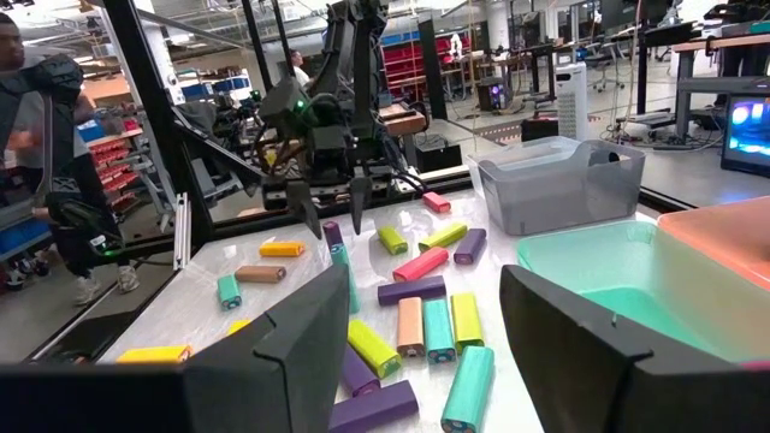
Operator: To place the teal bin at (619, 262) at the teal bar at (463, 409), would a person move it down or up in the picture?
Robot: down
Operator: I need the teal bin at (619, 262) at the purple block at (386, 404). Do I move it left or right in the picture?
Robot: left
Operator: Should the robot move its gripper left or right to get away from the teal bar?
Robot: left
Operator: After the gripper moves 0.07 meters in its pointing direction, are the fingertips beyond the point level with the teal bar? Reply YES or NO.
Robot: NO
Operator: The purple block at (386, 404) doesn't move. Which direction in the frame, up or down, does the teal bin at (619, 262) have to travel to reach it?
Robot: down
